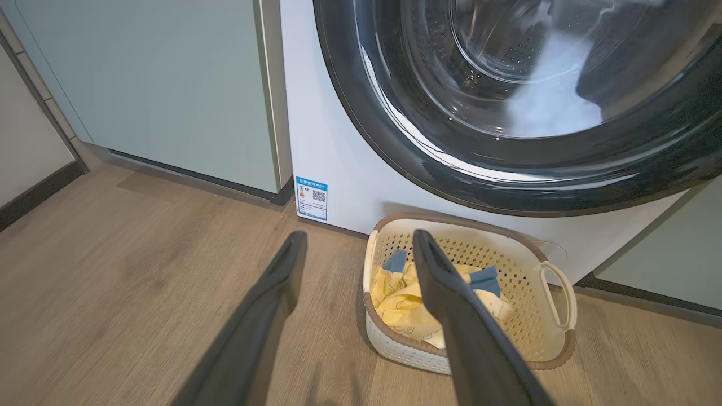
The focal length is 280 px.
> Please tell me whether the washing machine door @ <508, 169> or pixel <369, 336> is farther from the camera.
Looking at the washing machine door @ <508, 169> and pixel <369, 336>, the one further back is pixel <369, 336>.
> distance camera the blue label @ <311, 198>
Report lengths in centimetres.
The depth at the blue label @ <311, 198> is 57.5 centimetres.
> Work out how far the basket @ <550, 315> is from the camera's viewpoint. Report lengths in centimetres.
In camera coordinates, the basket @ <550, 315> has a depth of 40.0 centimetres.
> If you measured straight from the blue label @ <311, 198> to the washing machine door @ <508, 169> with a ruler, what would you get? Report lengths in centimetres.
The Euclidean distance from the blue label @ <311, 198> to the washing machine door @ <508, 169> measures 36.7 centimetres.
> Are the camera and the clothes @ <397, 294> separated by more than 30 centimetres?
Yes
> camera to pixel <154, 31> distance pls
Report lengths in centimetres.
Pixel <154, 31> has a depth from the camera of 40.7 centimetres.
